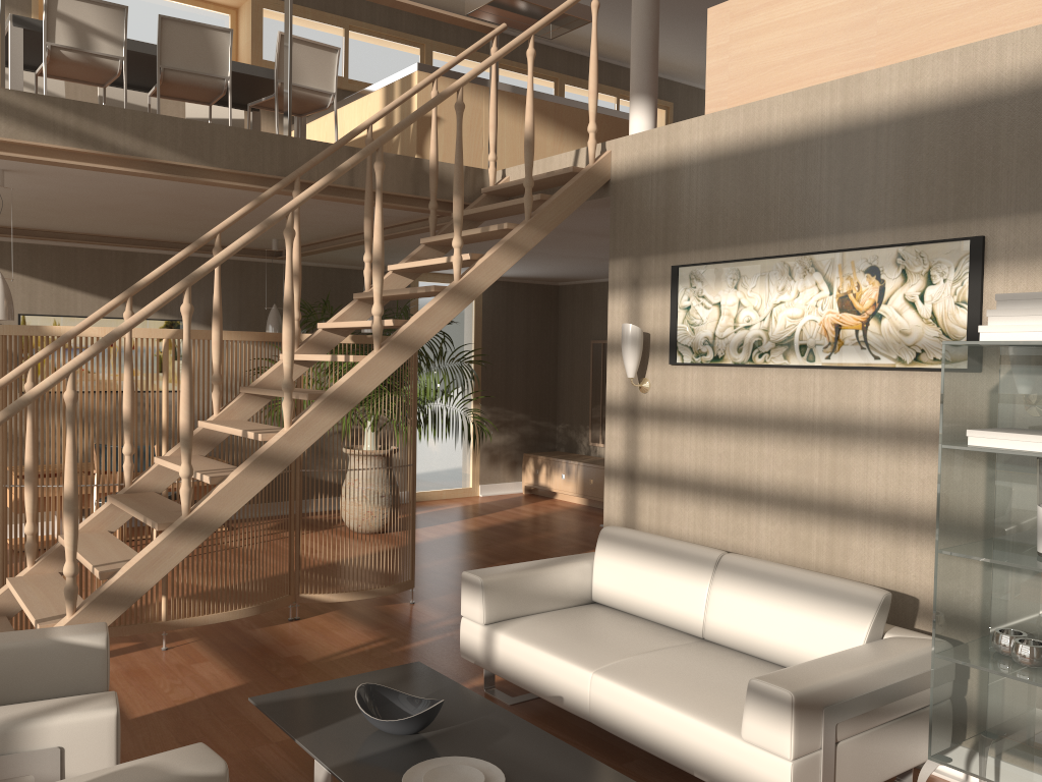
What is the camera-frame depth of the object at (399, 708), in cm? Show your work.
Edge pixels: (355, 691), (438, 712)
Physical size across the line of sight ≈ 28.3 cm
Size in pixels = √((438 − 355)² + (712 − 691)²) = 86 px
Focal length ≈ 900 px
Distance = focal length × physical size ÷ size in pixels = 900 × 28.3 ÷ 86 = 296.2 cm
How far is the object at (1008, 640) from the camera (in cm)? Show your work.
Edge pixels: (991, 636), (1027, 636)
Physical size across the line of sight ≈ 10.9 cm
Size in pixels = 1027 − 991 = 36 px
Distance = focal length × physical size ÷ size in pixels = 900 × 10.9 ÷ 36 = 272.5 cm
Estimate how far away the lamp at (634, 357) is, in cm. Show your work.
Edge pixels: (632, 324), (640, 392)
Physical size across the line of sight ≈ 35.3 cm
Size in pixels = √((640 − 632)² + (392 − 324)²) = 68 px
Distance = focal length × physical size ÷ size in pixels = 900 × 35.3 ÷ 68 = 467.2 cm
